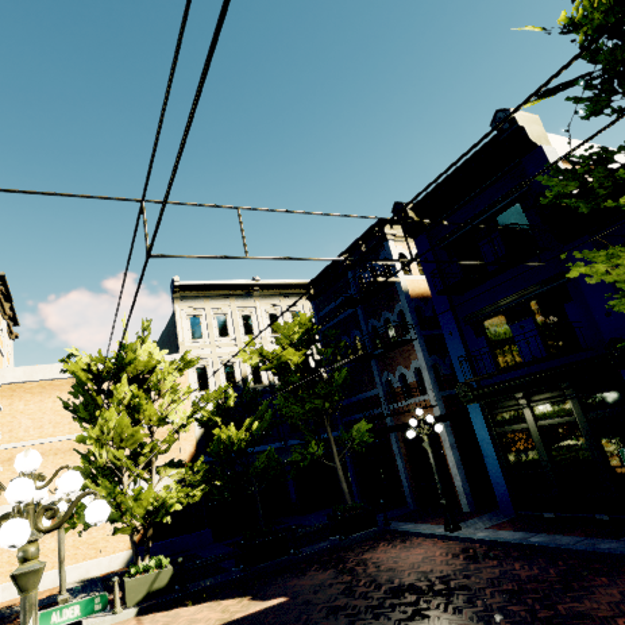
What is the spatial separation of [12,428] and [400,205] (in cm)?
1877

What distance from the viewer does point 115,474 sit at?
43.9ft

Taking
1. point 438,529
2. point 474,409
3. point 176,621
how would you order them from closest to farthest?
1. point 176,621
2. point 438,529
3. point 474,409

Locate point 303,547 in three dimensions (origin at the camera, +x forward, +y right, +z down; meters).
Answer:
(15.20, -0.39, 8.20)

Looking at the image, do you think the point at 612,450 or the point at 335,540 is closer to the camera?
the point at 612,450

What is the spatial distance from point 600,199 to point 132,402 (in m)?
13.1

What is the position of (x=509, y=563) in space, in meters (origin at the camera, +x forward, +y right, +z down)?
(10.28, 4.44, 5.72)

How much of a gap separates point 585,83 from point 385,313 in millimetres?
13163

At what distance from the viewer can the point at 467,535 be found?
1270cm

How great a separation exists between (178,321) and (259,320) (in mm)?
4966

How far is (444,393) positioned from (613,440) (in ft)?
20.3

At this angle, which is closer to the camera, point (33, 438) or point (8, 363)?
point (33, 438)

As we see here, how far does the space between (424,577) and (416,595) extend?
1.18m

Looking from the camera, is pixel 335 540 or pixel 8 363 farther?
pixel 8 363

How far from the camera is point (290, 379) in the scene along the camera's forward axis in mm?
16204

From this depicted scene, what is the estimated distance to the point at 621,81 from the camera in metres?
8.15

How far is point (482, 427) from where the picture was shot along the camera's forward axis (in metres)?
14.9

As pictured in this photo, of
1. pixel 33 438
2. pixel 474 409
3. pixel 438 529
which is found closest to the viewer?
pixel 438 529

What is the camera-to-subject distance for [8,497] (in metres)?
3.77

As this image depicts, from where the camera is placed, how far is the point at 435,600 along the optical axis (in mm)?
8940

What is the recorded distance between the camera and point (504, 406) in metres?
14.4

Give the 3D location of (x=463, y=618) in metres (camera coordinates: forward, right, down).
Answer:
(7.90, 2.62, 5.40)

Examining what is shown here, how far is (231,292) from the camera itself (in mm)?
26075
